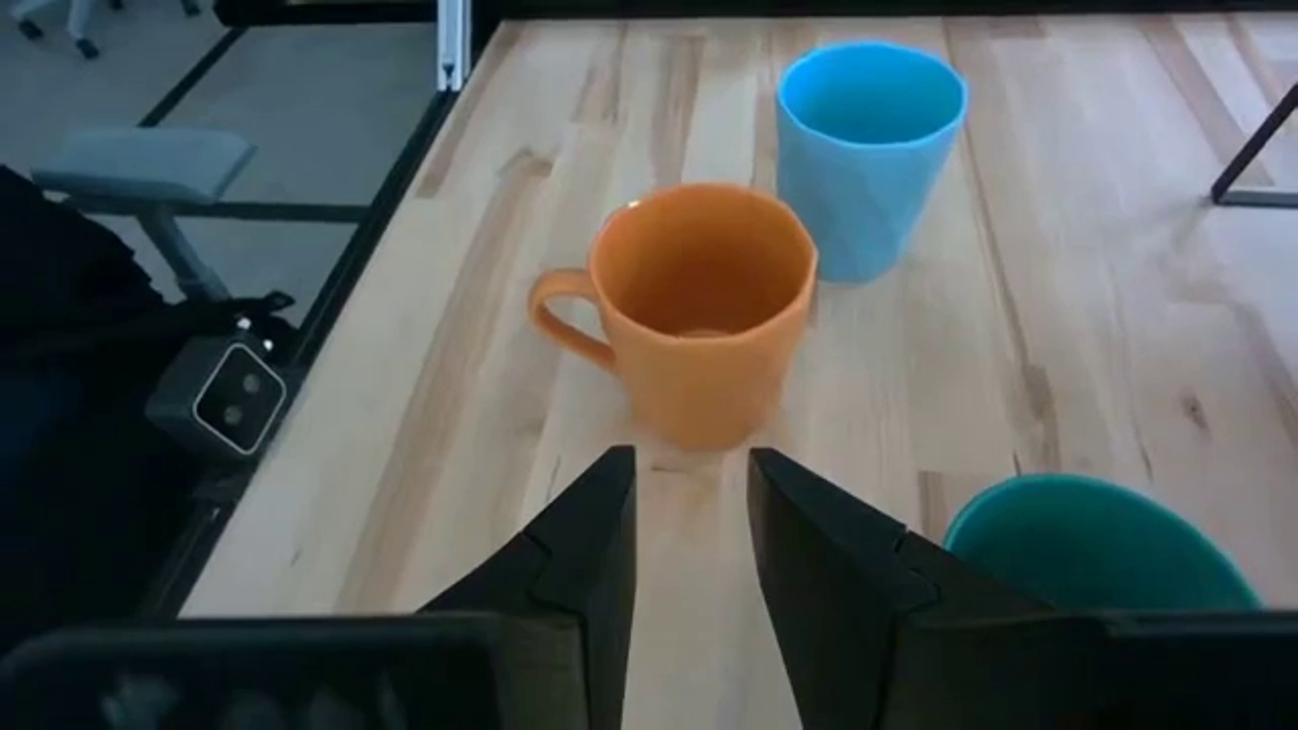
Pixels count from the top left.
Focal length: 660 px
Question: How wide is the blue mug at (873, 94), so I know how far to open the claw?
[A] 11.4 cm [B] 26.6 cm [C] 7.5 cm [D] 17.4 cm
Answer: C

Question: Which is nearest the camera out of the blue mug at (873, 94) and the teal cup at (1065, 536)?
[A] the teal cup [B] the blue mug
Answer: A

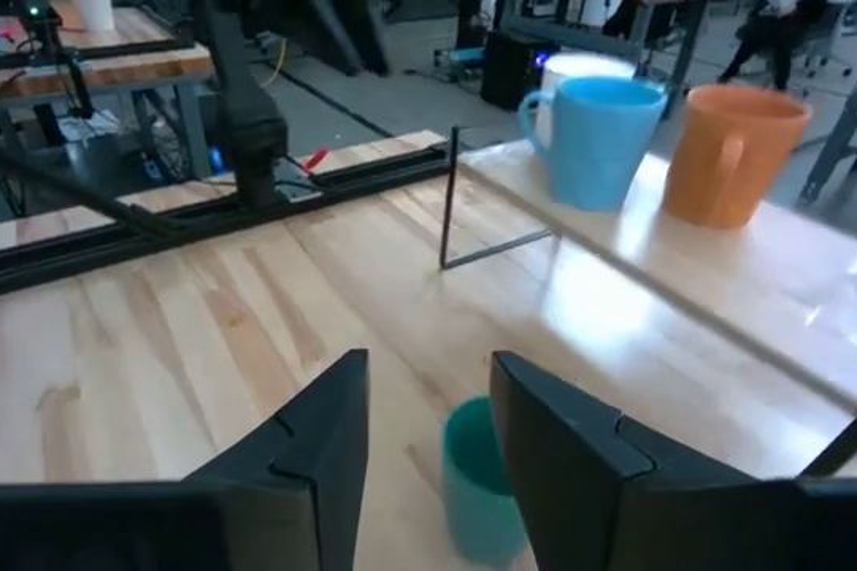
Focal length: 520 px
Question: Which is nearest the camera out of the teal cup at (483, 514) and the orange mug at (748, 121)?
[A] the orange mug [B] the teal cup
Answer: B

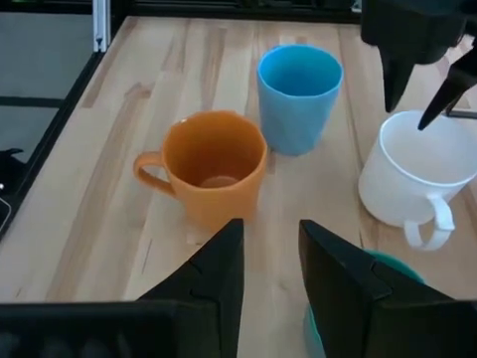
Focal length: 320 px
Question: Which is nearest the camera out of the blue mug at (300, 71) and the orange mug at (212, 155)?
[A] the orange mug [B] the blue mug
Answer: A

